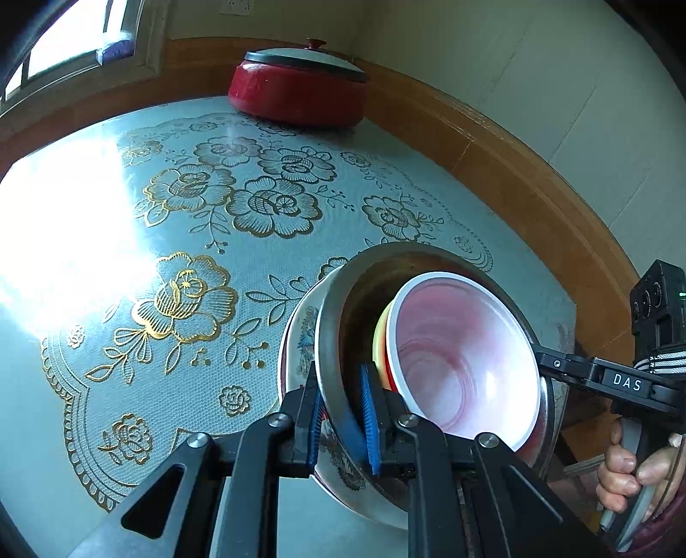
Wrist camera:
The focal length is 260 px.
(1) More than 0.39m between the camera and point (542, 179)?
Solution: yes
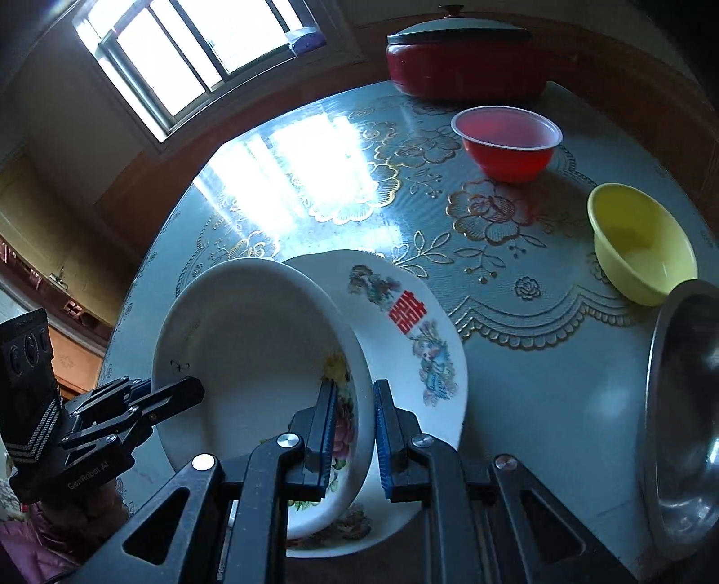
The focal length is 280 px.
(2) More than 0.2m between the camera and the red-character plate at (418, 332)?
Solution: no
